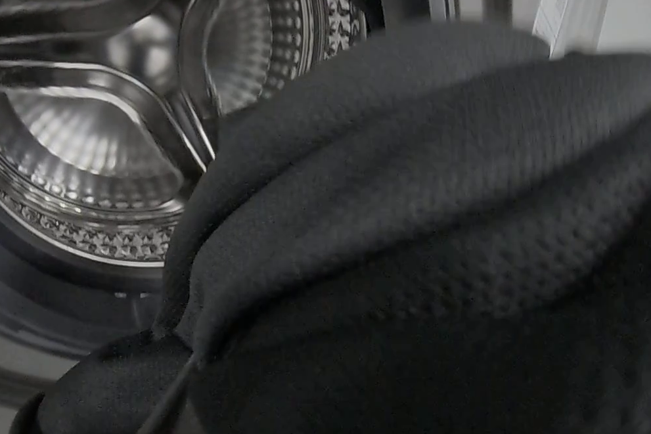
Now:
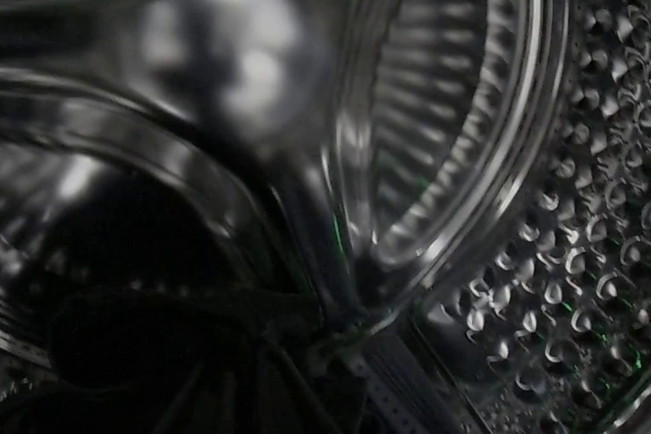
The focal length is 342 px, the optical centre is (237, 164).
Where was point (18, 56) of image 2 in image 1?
[62, 57]
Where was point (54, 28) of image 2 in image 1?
[77, 46]
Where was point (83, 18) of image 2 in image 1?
[88, 42]
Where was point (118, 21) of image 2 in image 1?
[101, 43]
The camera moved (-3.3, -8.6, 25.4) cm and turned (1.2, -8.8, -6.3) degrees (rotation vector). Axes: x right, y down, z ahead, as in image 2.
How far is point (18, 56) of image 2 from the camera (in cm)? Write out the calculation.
In image 1: (62, 57)
Lens distortion: too large to triangulate
Depth by eye: about 13.2 cm
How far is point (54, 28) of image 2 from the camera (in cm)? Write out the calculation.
In image 1: (77, 46)
Lens distortion: too large to triangulate
Depth by eye: about 12.9 cm
